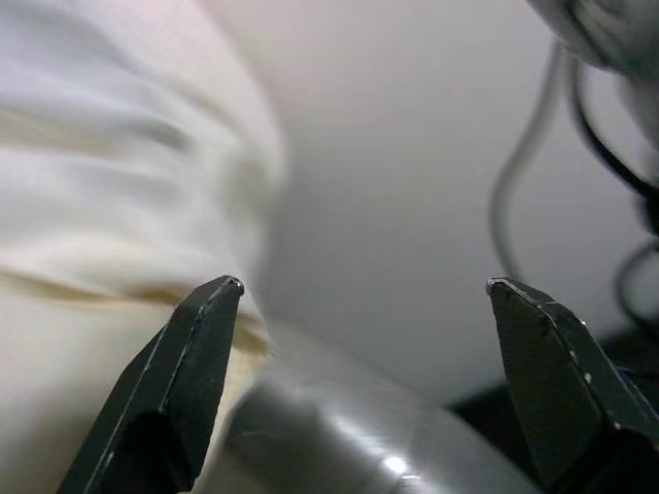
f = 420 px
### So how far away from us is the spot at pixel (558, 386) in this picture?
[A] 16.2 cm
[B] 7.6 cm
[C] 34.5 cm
B

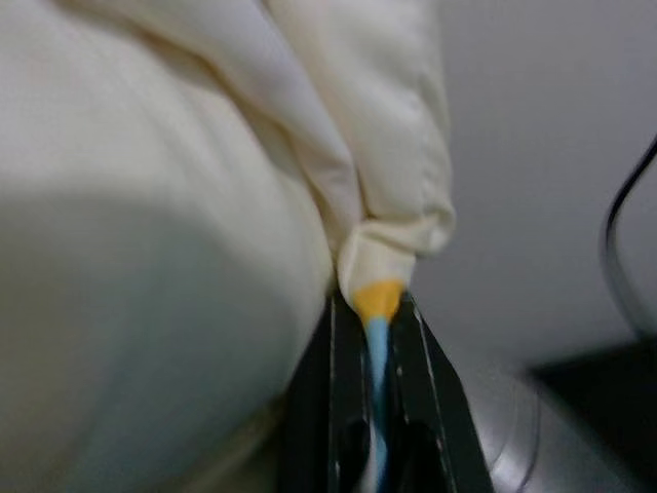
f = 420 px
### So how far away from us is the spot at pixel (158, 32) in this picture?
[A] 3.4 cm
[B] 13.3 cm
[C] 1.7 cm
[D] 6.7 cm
D

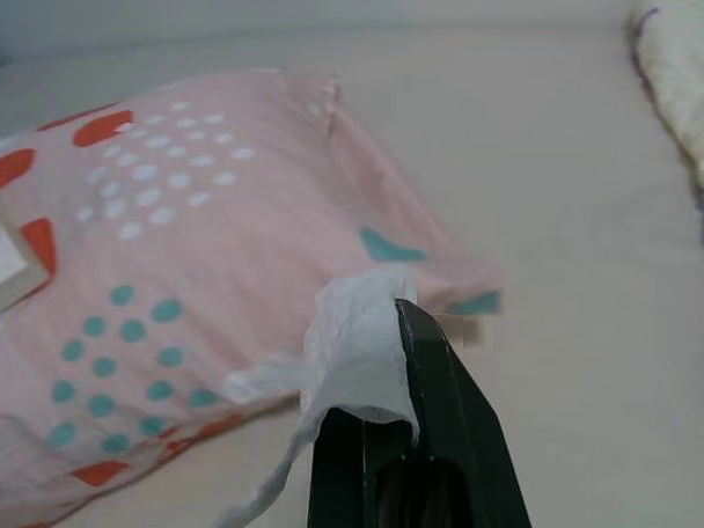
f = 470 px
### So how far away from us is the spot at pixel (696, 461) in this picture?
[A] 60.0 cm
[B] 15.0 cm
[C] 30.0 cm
C

